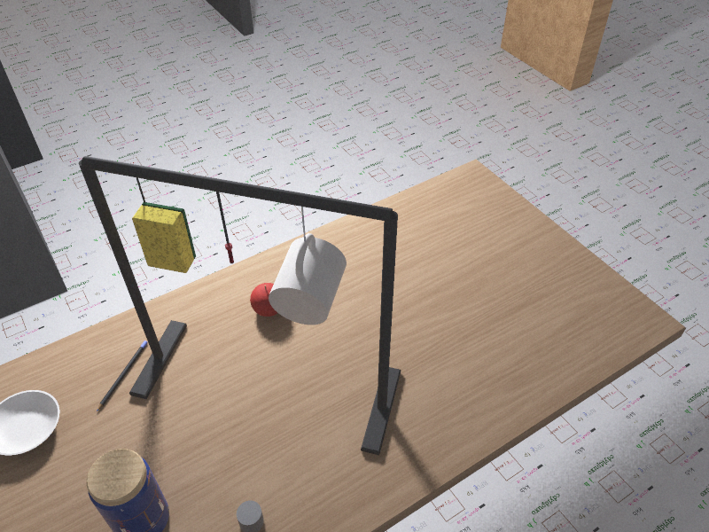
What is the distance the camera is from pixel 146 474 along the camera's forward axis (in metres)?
0.870

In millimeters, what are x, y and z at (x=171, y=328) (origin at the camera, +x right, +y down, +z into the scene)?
(-331, 113, 1188)

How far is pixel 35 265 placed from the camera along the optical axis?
2.071 metres

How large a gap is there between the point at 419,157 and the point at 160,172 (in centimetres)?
198.0

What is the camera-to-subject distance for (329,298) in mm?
862

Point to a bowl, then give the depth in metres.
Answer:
[27, 421], 1.069 metres

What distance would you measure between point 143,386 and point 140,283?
1194 mm

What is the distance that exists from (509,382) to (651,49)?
2.801m

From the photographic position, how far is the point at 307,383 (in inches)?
44.14

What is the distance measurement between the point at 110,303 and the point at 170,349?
1122mm

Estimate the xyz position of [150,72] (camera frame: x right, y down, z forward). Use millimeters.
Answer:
(-983, -932, 3162)

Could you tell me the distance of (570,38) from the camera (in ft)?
9.512

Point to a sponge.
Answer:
[165,237]

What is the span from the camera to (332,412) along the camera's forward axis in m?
1.082

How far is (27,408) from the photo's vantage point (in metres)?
1.084

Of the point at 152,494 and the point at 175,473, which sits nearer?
the point at 152,494

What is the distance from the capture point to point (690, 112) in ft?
9.548

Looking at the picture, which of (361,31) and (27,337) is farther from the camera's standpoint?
(361,31)

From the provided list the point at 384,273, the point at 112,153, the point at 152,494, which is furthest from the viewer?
the point at 112,153
